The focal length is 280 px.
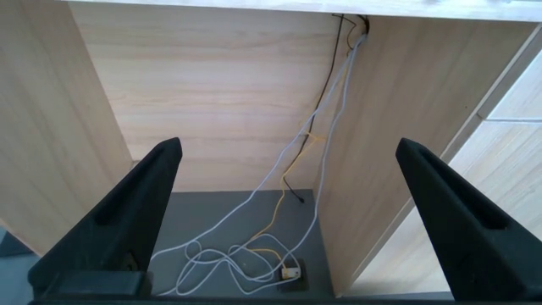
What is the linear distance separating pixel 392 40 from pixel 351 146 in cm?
31.0

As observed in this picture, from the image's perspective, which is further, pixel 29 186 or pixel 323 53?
pixel 323 53

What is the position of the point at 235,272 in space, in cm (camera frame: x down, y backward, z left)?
(39.2, -100.7, 12.8)

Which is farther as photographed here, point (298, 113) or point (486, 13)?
point (298, 113)

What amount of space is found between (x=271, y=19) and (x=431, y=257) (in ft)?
2.404

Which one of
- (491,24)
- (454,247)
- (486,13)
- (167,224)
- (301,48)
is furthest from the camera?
(167,224)

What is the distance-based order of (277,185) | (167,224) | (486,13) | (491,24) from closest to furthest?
(486,13) < (491,24) < (167,224) < (277,185)

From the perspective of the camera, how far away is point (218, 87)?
852 mm

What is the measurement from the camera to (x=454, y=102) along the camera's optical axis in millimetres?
439

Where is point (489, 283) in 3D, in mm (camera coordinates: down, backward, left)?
(33, -79, -60)

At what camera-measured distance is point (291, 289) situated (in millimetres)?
989

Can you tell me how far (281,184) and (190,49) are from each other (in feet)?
2.128

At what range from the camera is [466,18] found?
0.920ft

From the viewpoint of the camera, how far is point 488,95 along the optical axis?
1.252ft

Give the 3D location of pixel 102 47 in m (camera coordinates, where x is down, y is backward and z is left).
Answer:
(-0.297, -0.739, 0.441)

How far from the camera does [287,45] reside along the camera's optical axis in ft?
2.544

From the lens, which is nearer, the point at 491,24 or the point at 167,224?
the point at 491,24

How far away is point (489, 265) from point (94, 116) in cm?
88.4

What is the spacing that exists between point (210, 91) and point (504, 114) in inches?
27.66

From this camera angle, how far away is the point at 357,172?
2.569ft

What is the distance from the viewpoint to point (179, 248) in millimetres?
1042

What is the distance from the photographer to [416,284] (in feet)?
2.880

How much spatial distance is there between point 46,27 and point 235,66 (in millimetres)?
428
